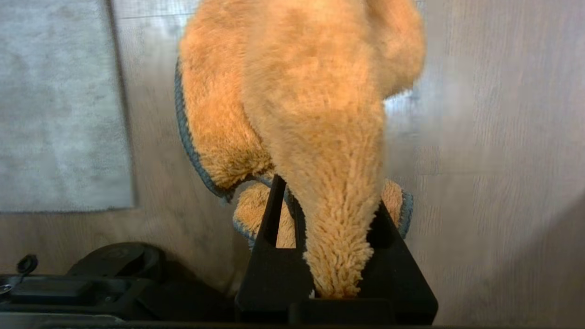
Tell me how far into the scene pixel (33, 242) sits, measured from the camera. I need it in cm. Its depth is about 58.6 centimeters.
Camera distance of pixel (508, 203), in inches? It's about 22.0 inches away.
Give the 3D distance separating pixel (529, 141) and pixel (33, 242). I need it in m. Close to 0.979 meters.
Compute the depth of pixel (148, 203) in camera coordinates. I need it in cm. That's 56.6 centimeters.
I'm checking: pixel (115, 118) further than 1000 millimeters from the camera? nope
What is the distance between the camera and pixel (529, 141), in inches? Roughly 21.0 inches from the viewpoint.
